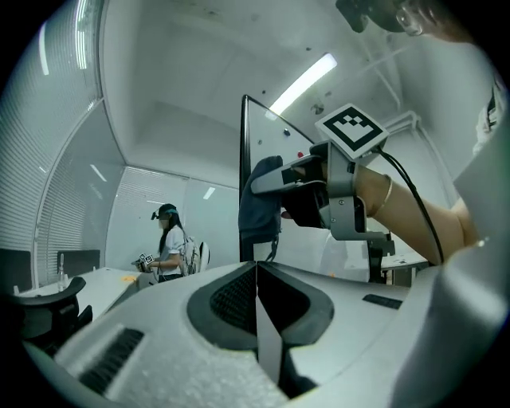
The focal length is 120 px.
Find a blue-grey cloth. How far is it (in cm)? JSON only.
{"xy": [259, 221], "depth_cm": 16.3}
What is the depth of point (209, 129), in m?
2.29
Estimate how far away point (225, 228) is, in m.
2.20
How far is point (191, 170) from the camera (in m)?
2.03
